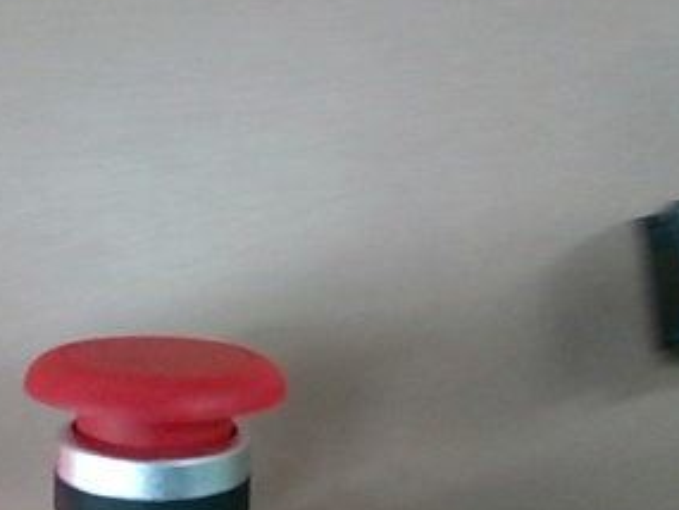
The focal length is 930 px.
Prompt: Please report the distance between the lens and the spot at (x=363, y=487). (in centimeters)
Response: 22.1cm

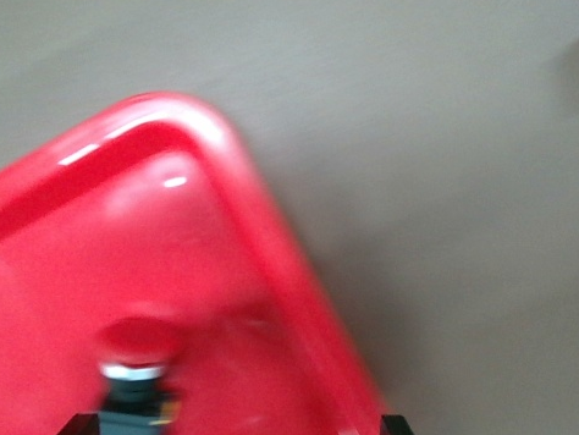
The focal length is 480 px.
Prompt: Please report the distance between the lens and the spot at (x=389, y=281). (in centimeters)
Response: 25.8cm

